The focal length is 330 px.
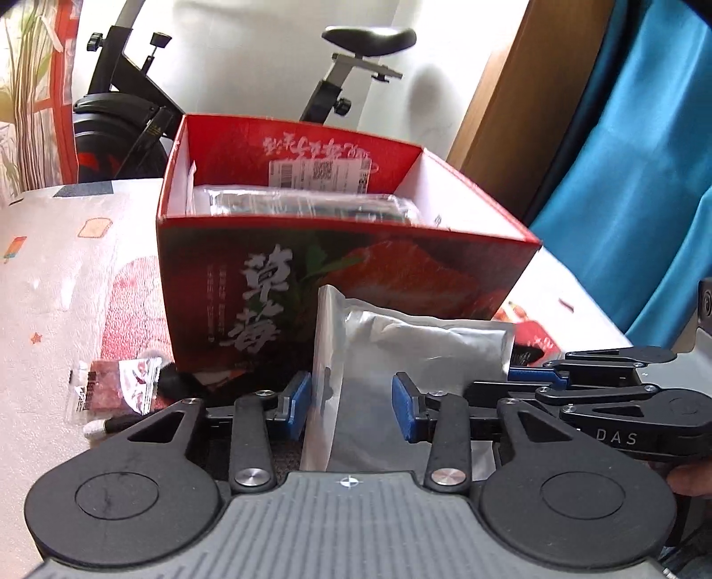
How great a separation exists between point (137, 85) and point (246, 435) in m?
0.858

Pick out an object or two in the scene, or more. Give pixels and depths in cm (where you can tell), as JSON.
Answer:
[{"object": "patterned tablecloth", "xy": [67, 285], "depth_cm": 22.8}, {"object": "red strawberry-print box", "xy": [285, 285], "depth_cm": 19.1}, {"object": "small red packet", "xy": [114, 388], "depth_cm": 18.1}, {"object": "soft silver foil pouch", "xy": [401, 343], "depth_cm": 17.3}, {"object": "exercise bike", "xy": [134, 112], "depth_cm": 56.8}, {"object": "blue curtain", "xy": [645, 178]}]

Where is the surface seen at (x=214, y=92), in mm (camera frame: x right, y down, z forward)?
(-434, -661, 847)

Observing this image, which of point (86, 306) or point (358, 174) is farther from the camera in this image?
point (358, 174)

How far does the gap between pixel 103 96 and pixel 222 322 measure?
0.771 m

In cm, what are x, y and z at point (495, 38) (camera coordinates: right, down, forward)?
(32.2, -58.1, 51.3)

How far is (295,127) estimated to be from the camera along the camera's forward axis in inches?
12.97

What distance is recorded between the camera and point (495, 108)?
58.8 centimetres

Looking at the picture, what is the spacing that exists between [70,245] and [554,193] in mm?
816

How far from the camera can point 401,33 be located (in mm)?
608

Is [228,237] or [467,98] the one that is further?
[467,98]

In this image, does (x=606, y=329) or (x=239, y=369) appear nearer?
(x=239, y=369)

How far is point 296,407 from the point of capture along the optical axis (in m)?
0.106

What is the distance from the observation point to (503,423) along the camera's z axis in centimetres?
8.1

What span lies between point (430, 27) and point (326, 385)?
3.362 feet

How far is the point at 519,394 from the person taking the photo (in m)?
0.166

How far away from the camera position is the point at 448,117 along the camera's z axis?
2.324 ft

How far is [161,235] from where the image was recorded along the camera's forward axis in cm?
13.9
